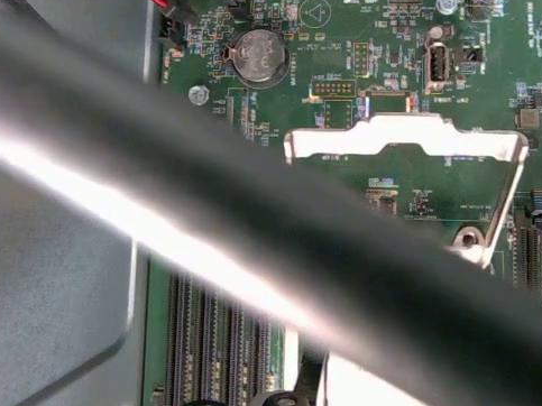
From this photo, how wide is the coin cell battery seen at x=256, y=56 in cm? A rough figure will do. Just the number. -> 2
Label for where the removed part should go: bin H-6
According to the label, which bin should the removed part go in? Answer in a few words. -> Bin H-6
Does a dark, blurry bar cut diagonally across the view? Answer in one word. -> Yes
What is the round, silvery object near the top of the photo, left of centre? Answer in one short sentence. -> It is a coin cell battery.
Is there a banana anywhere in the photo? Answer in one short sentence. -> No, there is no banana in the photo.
